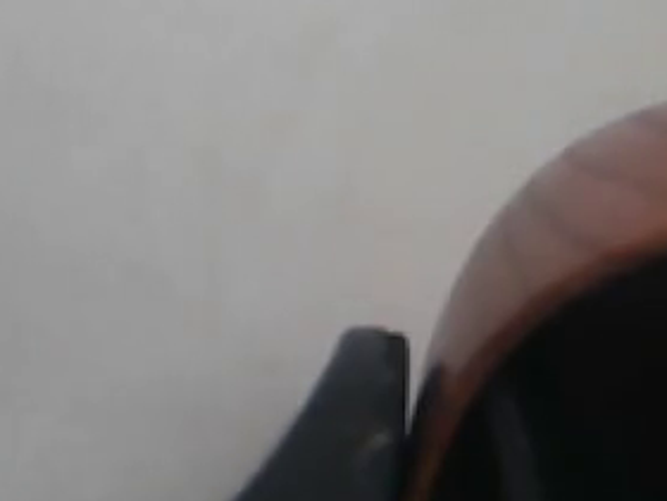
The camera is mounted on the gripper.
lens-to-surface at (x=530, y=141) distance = 22.8 cm
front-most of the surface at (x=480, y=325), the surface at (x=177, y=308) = the surface at (x=480, y=325)
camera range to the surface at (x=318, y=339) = 21.5 cm
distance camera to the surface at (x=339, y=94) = 21.4 cm
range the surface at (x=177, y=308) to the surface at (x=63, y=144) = 3.4 cm
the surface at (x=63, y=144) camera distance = 19.9 cm
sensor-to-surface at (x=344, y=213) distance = 21.5 cm
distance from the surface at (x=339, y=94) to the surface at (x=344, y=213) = 2.2 cm
